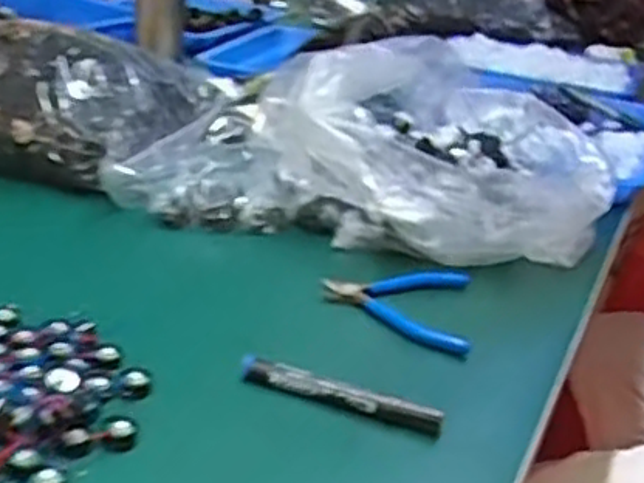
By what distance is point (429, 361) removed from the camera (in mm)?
665

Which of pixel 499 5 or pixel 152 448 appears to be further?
pixel 499 5

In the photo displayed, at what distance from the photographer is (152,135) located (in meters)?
0.840

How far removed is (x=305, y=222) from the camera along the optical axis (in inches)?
32.69

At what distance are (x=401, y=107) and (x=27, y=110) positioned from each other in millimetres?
377

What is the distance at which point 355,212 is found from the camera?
78.7 cm

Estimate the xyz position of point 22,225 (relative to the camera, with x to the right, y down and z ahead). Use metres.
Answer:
(-0.273, -0.015, 0.797)

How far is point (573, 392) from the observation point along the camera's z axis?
4.259 feet

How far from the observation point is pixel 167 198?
2.563ft

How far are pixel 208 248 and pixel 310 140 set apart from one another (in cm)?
13.4

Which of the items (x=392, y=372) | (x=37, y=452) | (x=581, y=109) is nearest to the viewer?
(x=37, y=452)

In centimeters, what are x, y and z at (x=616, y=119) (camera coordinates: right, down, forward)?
(40.9, -16.9, 124.0)

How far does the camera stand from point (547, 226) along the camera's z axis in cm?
79.6

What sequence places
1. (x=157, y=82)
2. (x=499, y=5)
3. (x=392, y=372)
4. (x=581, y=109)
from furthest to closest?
(x=499, y=5), (x=581, y=109), (x=157, y=82), (x=392, y=372)

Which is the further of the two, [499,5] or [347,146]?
[499,5]

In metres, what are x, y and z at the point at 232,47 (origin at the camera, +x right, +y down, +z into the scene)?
(-0.144, -0.315, 1.427)

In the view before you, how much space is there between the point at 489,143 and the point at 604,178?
0.111 meters

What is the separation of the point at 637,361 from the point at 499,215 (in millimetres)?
578

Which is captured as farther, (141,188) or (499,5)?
(499,5)

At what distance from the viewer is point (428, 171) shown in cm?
76.5

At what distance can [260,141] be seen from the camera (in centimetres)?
90.5

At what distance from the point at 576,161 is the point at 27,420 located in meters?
0.601

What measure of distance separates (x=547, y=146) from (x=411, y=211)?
244mm
